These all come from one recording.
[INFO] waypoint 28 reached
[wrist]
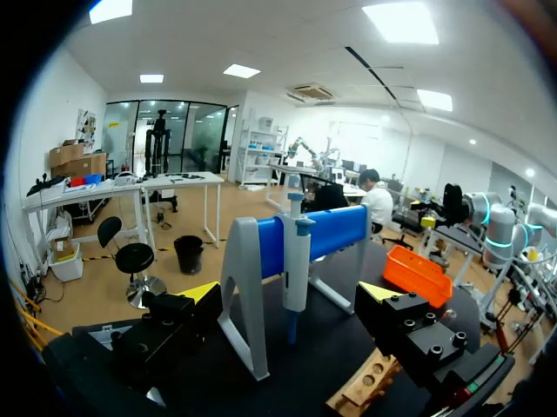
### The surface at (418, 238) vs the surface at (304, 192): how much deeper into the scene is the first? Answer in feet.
Around 5.2 ft

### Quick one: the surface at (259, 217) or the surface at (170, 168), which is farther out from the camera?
The surface at (170, 168)

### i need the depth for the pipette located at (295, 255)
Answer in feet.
Around 0.7 ft

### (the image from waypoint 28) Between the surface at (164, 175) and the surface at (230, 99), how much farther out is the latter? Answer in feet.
Around 10.0 ft

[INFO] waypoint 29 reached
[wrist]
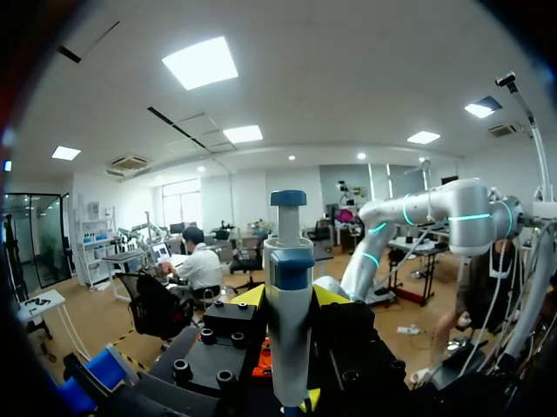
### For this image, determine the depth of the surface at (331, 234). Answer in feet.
Around 16.0 ft

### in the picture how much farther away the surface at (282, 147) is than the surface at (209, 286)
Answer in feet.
Around 6.6 ft

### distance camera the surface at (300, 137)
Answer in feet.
Around 11.1 ft

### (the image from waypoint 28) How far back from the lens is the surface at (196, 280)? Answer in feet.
Around 4.5 ft

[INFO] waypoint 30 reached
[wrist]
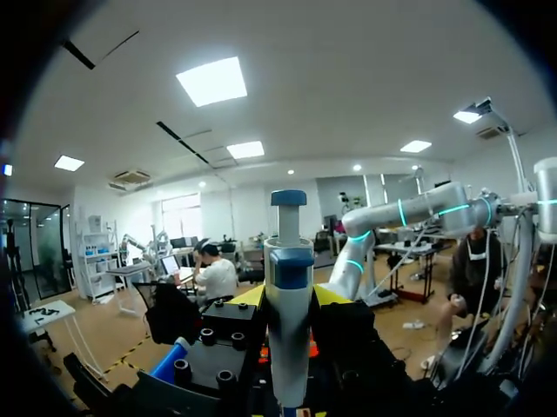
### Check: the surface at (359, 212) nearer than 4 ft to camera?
Yep

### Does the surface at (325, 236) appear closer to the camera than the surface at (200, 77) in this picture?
Nope

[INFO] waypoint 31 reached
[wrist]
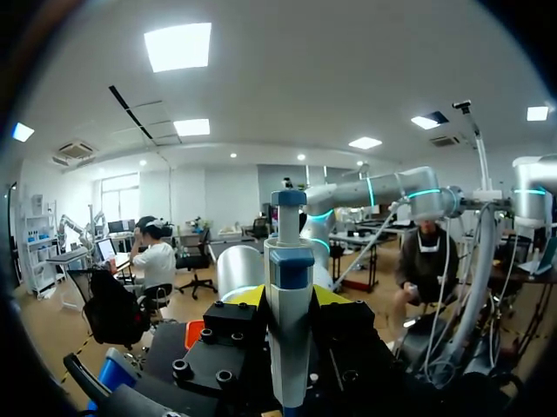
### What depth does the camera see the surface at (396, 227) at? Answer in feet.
Around 9.6 ft

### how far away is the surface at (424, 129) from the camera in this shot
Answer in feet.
Around 8.7 ft

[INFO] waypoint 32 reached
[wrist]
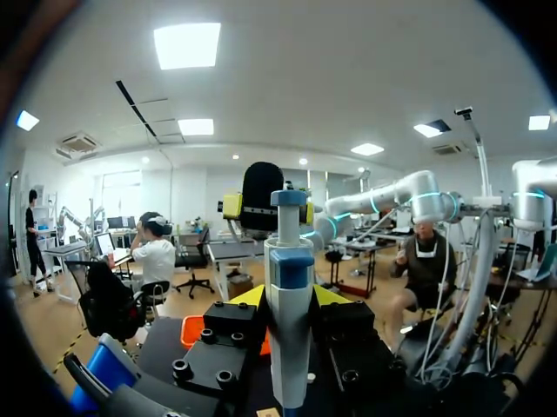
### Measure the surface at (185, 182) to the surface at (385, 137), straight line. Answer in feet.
Around 16.7 ft

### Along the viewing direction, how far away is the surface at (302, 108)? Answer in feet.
Around 7.7 ft

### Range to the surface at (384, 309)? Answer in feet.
Around 5.9 ft

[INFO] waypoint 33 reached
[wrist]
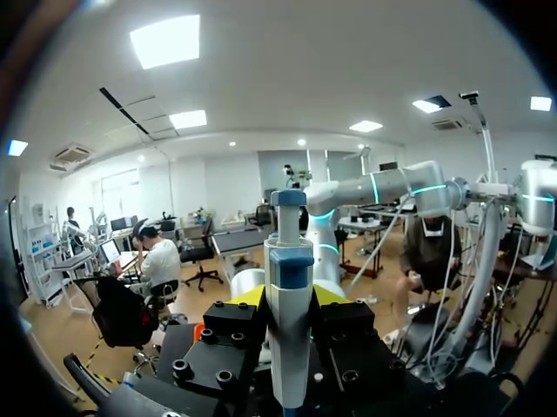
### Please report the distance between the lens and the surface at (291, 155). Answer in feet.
Around 18.7 ft

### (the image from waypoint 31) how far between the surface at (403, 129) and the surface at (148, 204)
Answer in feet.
Around 21.4 ft

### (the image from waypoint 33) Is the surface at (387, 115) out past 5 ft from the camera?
Yep

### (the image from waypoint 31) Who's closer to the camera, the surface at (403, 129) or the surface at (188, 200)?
The surface at (403, 129)

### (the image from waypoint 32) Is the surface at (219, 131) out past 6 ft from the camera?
Yep

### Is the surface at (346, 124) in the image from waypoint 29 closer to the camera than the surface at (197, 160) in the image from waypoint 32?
Yep

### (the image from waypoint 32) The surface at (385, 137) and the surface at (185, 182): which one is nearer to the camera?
The surface at (385, 137)

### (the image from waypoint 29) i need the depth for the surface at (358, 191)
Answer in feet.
Around 7.4 ft

